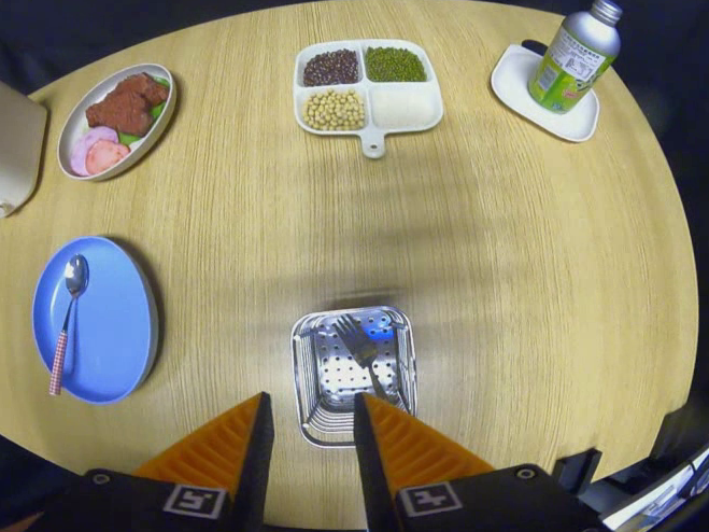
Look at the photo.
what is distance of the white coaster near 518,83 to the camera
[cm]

31.4 cm

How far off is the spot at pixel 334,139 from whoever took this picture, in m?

0.323 m

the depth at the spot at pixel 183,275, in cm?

31.3 cm

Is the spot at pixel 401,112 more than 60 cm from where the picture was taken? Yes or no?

No

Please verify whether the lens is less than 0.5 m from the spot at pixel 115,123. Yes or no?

Yes

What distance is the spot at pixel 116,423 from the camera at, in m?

0.295 m

